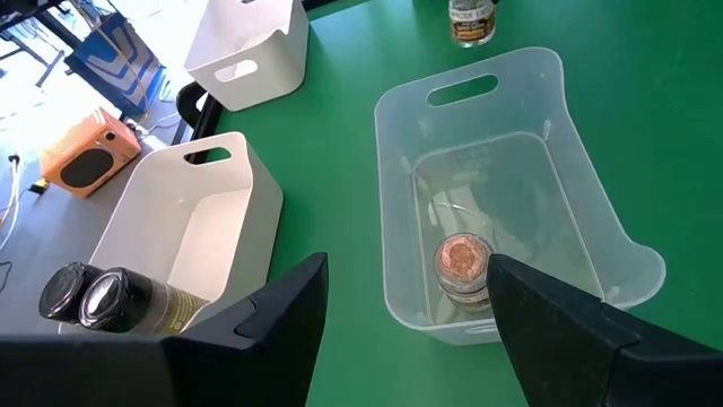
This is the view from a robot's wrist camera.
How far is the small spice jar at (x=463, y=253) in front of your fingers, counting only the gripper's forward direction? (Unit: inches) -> 4 in
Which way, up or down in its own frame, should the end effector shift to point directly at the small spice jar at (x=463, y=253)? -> down
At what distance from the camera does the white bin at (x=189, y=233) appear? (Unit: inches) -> 16 in
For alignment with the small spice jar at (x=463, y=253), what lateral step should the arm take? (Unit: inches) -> 2 in right
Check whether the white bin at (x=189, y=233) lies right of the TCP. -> no
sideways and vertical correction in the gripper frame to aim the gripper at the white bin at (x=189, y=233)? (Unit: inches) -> 8 in left, then 4 in down
